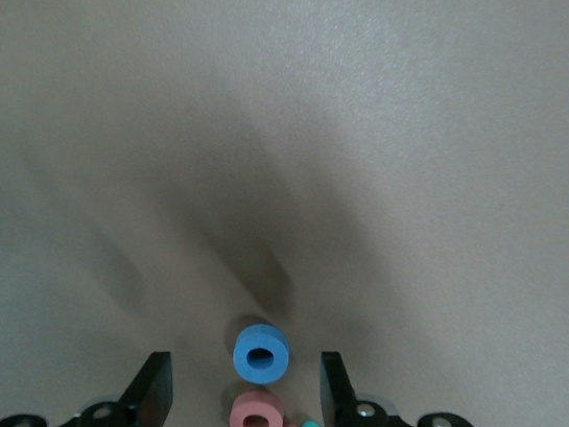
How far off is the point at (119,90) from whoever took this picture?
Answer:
15.6 centimetres
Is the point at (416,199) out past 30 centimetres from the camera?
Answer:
no
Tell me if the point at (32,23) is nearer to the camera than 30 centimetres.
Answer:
yes
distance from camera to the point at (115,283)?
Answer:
17.4 centimetres
